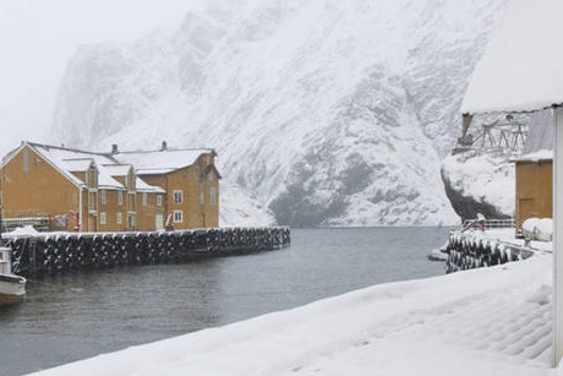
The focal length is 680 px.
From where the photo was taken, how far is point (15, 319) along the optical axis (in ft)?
82.6

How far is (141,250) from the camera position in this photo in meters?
56.4

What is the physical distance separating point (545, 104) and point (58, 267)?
43569 millimetres

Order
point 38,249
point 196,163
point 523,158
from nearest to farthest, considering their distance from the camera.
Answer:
point 523,158
point 38,249
point 196,163

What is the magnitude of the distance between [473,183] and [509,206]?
505cm

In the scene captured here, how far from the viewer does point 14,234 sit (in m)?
45.9

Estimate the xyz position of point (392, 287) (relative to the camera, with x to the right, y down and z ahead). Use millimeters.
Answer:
(2362, 2155, 14997)

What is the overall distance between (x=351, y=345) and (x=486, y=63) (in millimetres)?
4081

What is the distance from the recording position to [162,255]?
193ft

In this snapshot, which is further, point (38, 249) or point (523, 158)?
point (38, 249)

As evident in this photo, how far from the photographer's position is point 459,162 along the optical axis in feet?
221

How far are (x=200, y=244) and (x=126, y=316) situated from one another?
132ft

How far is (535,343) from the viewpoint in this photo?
9531 mm

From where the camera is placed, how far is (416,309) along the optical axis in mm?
12380

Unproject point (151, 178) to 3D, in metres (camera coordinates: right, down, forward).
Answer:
(-13.34, -1.01, 68.83)

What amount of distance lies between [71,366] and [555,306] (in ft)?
18.8

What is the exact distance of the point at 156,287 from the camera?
37.4 metres

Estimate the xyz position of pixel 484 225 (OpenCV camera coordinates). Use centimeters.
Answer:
(1416, 277, 5017)

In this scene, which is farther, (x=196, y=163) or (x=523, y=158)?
(x=196, y=163)

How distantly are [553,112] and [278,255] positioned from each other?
64.1 meters

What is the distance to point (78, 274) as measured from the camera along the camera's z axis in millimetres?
44499

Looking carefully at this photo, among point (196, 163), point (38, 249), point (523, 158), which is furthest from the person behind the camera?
point (196, 163)
